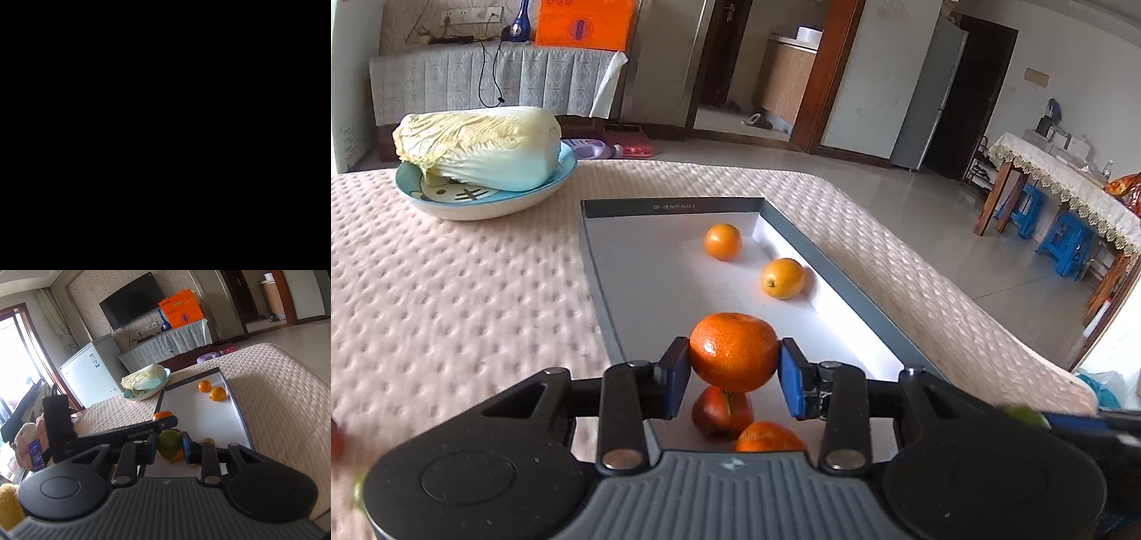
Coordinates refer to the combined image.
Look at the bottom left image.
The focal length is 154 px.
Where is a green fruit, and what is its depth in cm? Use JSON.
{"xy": [168, 445], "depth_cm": 12.6}
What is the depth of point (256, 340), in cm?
175.3
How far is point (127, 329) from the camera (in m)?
2.13
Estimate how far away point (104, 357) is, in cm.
182.0
